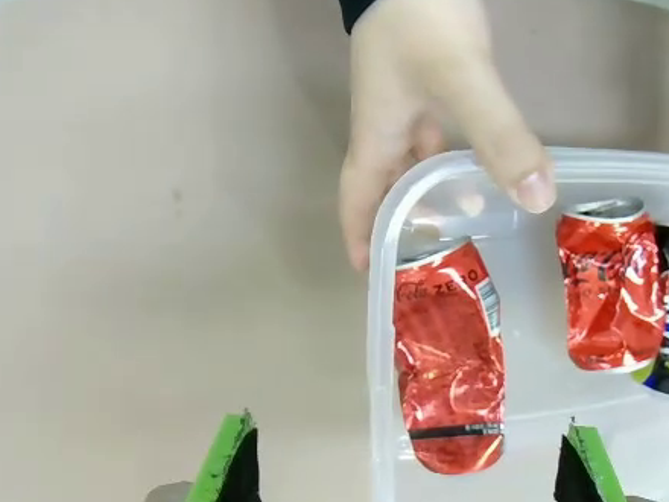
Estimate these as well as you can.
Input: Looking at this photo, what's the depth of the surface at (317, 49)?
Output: 15.3 inches
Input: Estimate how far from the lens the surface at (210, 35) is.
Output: 14.9 inches
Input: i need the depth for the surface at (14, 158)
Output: 14.6 inches
